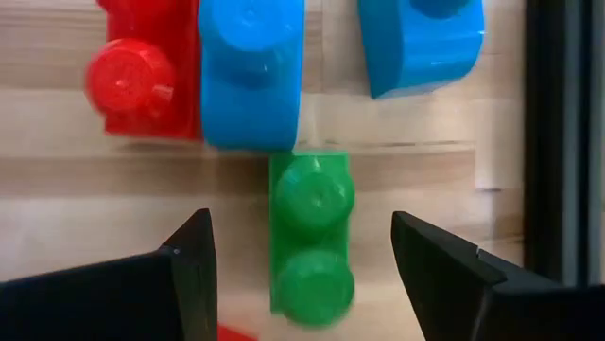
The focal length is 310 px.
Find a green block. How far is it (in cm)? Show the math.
Pixel: (310, 232)
Edge pixels: (269, 238), (348, 238)
Size in the image = 348 − 269 = 79 px
True size ≈ 2.8 cm
Depth = focal length × true size / size in the image = 310 × 2.8 / 79 = 11.0 cm
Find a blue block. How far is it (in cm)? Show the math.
Pixel: (251, 77)
Edge pixels: (201, 75), (301, 75)
Size in the image = 301 − 201 = 100 px
True size ≈ 3.1 cm
Depth = focal length × true size / size in the image = 310 × 3.1 / 100 = 9.6 cm
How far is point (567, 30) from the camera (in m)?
0.135
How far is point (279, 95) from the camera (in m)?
0.097
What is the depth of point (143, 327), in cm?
5.0
